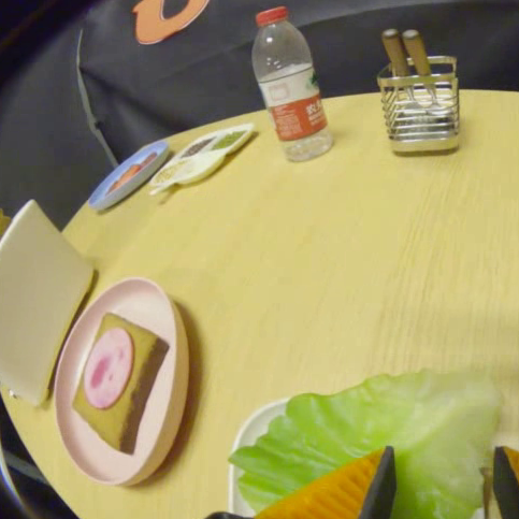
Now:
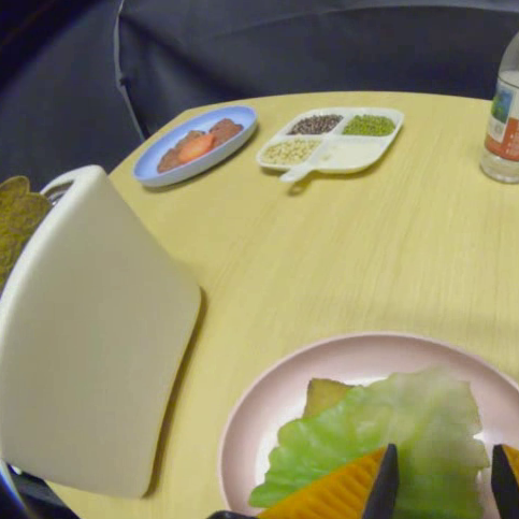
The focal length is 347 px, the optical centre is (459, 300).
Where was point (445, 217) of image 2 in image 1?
[232, 200]
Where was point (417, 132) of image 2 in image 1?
[265, 137]
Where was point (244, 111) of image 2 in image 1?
[165, 144]
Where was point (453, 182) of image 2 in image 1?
[258, 171]
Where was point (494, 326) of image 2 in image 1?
[209, 276]
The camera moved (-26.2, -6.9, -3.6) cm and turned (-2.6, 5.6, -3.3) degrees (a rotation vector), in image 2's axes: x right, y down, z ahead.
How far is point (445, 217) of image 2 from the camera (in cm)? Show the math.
In image 1: (232, 200)
Lens distortion: too large to triangulate
Depth ≈ 31.5 cm
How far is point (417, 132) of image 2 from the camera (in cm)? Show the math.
In image 1: (265, 137)
Lens distortion: too large to triangulate
Depth ≈ 40.3 cm
